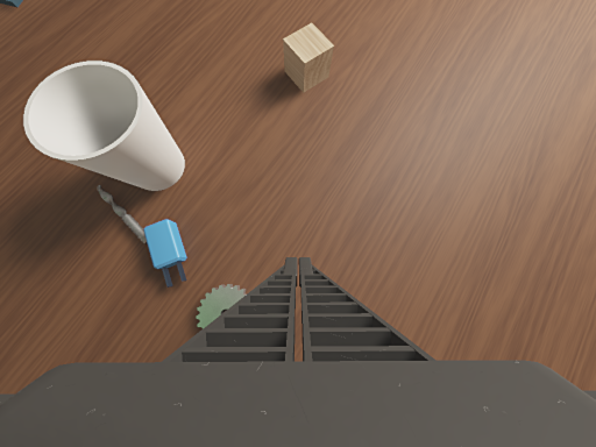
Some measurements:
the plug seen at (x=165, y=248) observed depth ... 19 centimetres
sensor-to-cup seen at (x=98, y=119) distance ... 18 centimetres
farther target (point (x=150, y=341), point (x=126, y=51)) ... Point (x=126, y=51)
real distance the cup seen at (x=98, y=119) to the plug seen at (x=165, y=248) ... 12 centimetres
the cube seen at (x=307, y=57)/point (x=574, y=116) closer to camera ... The cube seen at (x=307, y=57)
